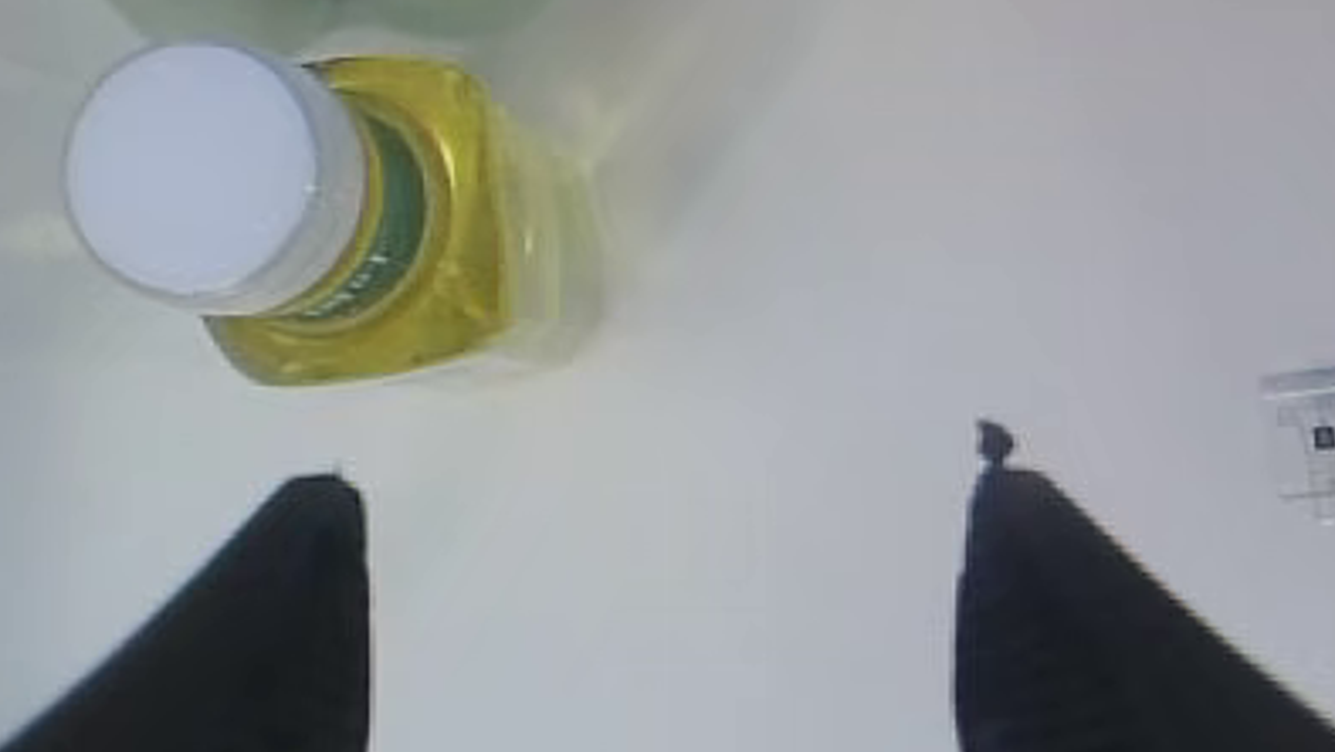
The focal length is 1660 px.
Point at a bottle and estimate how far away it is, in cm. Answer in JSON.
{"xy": [350, 211], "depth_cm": 25.4}
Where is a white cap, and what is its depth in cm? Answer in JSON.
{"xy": [215, 167], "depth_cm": 24.2}
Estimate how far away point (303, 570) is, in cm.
10.1
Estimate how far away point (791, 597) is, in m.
0.424
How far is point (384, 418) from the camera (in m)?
0.443
